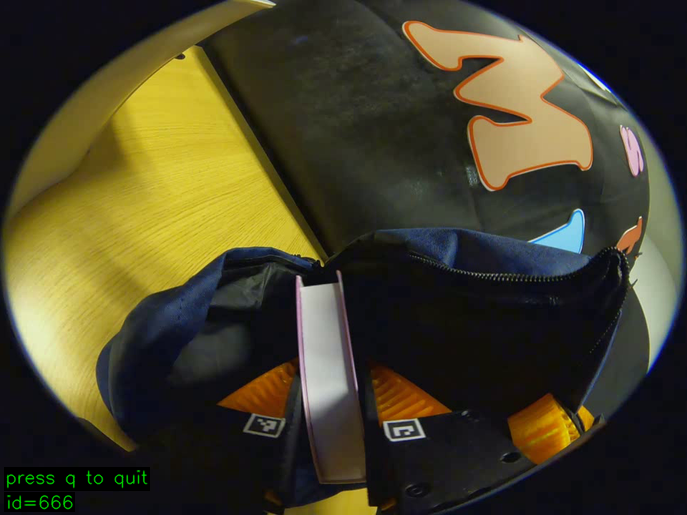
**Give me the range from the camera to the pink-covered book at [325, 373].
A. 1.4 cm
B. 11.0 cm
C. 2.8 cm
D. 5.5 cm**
B. 11.0 cm

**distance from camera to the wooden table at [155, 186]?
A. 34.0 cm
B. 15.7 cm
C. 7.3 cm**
B. 15.7 cm

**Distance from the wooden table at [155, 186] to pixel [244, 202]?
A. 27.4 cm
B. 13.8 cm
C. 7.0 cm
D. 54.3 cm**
B. 13.8 cm

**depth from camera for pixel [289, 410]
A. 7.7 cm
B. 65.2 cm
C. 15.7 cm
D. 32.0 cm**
A. 7.7 cm

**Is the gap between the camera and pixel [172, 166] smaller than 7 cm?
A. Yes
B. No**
B. No

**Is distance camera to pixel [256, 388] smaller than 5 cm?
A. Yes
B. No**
B. No

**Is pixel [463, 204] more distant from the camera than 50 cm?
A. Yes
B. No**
B. No

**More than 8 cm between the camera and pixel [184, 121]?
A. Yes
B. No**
A. Yes

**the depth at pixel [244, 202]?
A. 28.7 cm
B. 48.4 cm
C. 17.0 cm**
A. 28.7 cm

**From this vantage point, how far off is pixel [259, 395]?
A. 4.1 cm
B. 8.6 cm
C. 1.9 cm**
B. 8.6 cm

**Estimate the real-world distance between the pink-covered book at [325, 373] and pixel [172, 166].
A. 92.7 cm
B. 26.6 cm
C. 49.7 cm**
B. 26.6 cm

